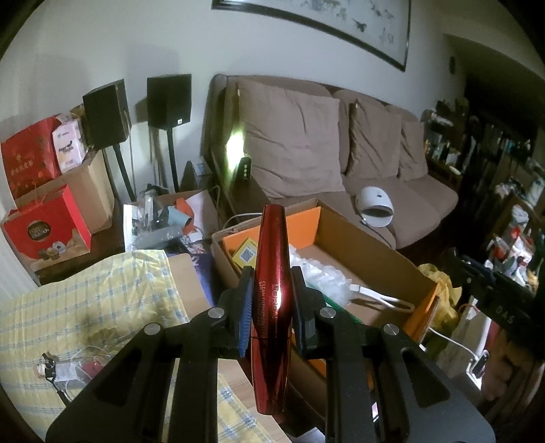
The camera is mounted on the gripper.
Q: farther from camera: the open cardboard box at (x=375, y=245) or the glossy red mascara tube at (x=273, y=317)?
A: The open cardboard box.
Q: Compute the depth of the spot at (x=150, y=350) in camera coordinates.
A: 0.054 metres.
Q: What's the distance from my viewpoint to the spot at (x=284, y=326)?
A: 0.093 metres.
